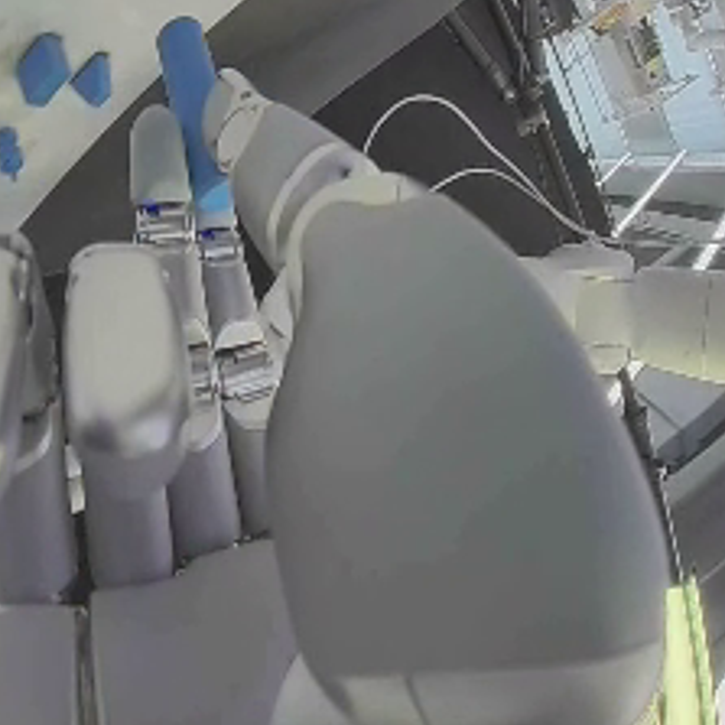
- Let me know how far beyond point (30,157) point (603,300) sits along the viewing direction. Tell me briefly.
- About 20.1 centimetres further away.
- What's the z-distance of point (329,27) from the camera? Answer in a sentence.
- Its depth is about 36.4 centimetres.
- Need the closer of point (391,92) and point (622,24) to the camera. Tell me briefly.
- Point (391,92), it seems.
- Would point (63,56) be farther from the viewpoint than point (469,56)?
- Nope.
